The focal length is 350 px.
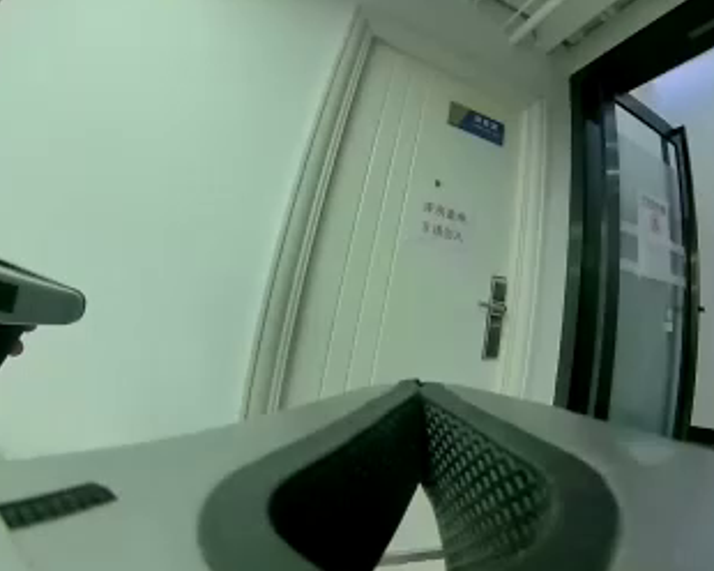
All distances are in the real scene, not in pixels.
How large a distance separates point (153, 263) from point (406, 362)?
2.813ft

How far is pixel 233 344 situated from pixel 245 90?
0.810 meters

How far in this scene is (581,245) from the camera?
1303 millimetres

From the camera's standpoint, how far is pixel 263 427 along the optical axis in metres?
0.090

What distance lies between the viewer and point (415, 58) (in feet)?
4.025

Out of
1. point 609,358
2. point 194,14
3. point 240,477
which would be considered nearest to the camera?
point 240,477

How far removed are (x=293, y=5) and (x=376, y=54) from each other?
0.381 metres

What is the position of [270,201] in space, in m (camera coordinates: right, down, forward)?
(-0.274, -0.256, 1.068)

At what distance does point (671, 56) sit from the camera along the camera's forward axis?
3.170ft

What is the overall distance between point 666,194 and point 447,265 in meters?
1.355

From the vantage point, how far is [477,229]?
50.56 inches

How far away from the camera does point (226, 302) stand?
1036 millimetres

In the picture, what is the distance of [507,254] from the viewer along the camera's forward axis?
1.315 m

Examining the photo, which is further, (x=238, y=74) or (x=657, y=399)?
(x=657, y=399)

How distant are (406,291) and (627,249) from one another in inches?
40.49

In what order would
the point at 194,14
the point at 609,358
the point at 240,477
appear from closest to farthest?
the point at 240,477
the point at 194,14
the point at 609,358

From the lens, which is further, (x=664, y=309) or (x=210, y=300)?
(x=664, y=309)

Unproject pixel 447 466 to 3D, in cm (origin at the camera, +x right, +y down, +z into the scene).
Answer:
(2.5, 5.4, 9.7)

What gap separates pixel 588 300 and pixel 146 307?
1602mm

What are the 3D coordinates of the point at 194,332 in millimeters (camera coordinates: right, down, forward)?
(-474, 145, 1012)

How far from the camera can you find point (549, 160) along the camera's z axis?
1.355 meters

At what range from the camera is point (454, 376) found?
124.6 cm

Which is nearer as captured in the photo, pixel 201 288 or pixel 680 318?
pixel 201 288
